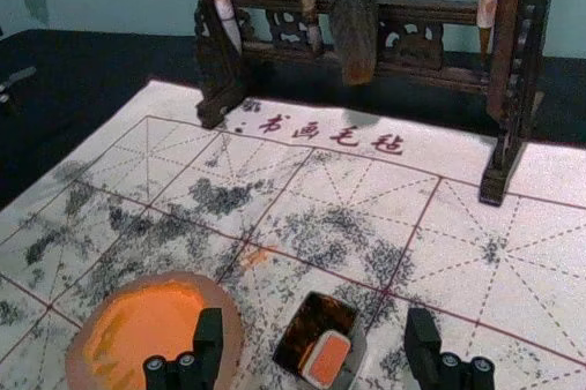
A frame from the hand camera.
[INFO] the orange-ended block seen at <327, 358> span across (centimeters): 1.2
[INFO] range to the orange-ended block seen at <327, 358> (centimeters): 16.6
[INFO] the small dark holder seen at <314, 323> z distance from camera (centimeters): 20.4
